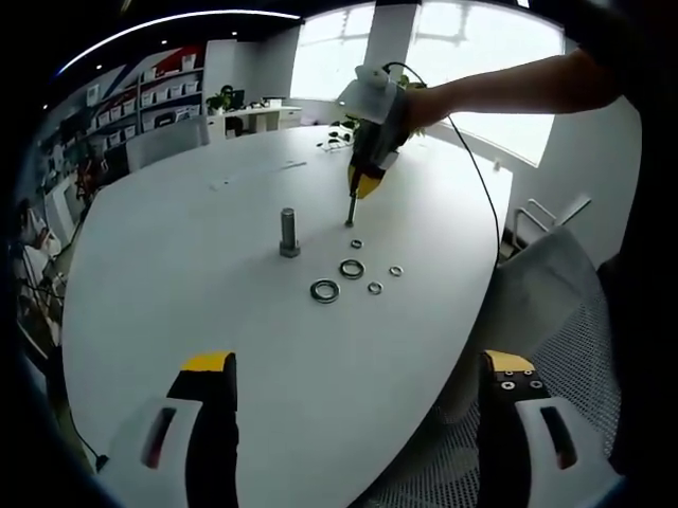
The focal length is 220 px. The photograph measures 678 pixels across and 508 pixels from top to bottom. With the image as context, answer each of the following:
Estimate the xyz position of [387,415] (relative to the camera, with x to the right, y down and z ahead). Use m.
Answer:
(0.031, 0.140, 0.164)

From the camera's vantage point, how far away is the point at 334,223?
1.258 feet

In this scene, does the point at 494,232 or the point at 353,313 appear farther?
the point at 494,232

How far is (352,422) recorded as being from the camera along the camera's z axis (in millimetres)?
157

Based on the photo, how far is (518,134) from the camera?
61.30 inches

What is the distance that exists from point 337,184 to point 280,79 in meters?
4.215

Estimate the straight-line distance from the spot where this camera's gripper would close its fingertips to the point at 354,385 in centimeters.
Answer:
9.0

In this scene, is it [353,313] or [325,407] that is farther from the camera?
[353,313]

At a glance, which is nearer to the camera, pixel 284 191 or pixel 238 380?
pixel 238 380

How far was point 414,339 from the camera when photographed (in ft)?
0.758

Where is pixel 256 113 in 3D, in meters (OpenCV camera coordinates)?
(-1.235, -1.889, 2.275)

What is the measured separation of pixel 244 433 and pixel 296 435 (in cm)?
4.6

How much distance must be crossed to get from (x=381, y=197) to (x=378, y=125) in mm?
232

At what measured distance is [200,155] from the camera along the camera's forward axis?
66.7cm

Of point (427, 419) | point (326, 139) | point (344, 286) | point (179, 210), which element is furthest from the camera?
point (326, 139)

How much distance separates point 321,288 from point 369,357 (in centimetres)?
10.3

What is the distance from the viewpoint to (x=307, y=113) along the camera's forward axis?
10.162 ft

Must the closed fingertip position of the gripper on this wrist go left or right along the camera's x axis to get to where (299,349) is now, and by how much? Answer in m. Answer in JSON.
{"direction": "left", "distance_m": 0.056}

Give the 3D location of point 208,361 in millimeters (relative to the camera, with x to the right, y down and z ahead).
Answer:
(-67, 48, 81)

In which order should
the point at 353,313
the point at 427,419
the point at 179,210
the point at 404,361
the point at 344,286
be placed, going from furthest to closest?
the point at 179,210 > the point at 344,286 > the point at 353,313 > the point at 404,361 > the point at 427,419

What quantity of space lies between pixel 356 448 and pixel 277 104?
12.849ft

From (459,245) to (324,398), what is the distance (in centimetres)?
35.2

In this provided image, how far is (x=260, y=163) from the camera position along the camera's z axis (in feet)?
1.953

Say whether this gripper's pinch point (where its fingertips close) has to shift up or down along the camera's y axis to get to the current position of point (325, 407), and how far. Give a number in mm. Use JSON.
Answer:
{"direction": "down", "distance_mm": 72}

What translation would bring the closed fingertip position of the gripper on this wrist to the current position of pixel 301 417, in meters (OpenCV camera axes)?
(-0.047, 0.077, 0.038)

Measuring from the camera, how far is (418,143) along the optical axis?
126.6 cm

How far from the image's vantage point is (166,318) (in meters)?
0.192
